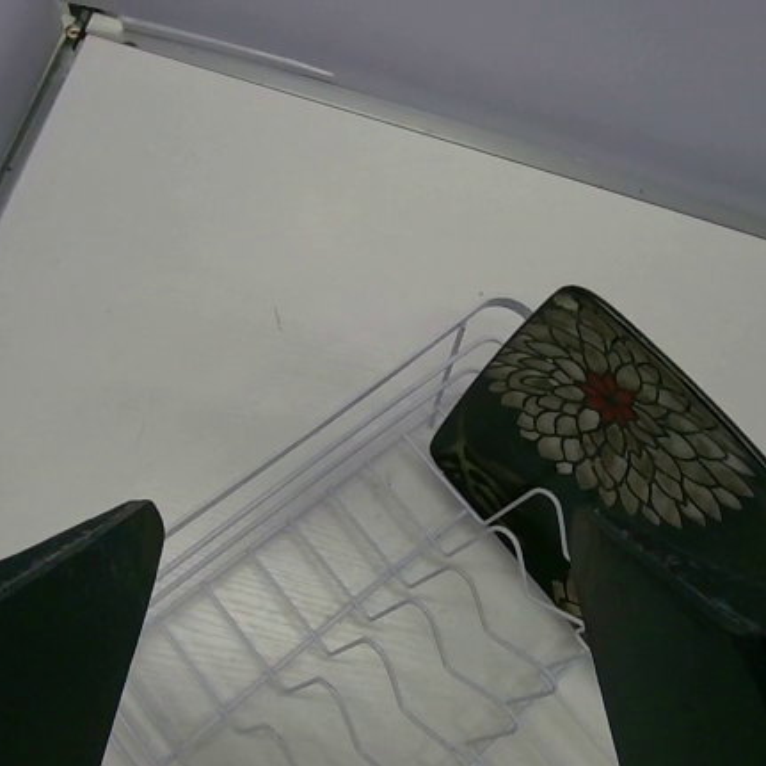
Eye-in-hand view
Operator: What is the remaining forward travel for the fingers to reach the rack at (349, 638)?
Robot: Roughly 9 cm.
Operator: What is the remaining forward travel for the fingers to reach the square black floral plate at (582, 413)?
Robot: Roughly 13 cm.
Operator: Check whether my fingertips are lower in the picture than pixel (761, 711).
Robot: No.
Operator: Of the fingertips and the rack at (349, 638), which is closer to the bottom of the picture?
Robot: The rack at (349, 638).
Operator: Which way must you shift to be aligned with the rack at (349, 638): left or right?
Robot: Left.
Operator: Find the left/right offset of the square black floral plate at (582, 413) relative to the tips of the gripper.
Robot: Right: 9 cm.
